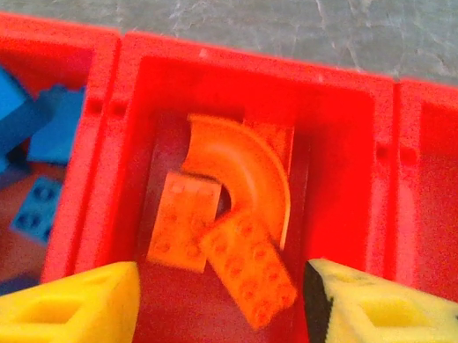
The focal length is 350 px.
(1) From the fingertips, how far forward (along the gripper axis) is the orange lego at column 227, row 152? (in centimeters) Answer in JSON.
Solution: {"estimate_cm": 10.4}
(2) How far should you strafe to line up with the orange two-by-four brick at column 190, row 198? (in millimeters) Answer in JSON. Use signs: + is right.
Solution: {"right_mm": -14}
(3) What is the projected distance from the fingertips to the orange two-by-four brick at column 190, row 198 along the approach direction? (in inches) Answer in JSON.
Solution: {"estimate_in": 3.5}
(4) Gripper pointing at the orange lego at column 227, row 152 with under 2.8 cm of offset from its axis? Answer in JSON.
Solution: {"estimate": true}
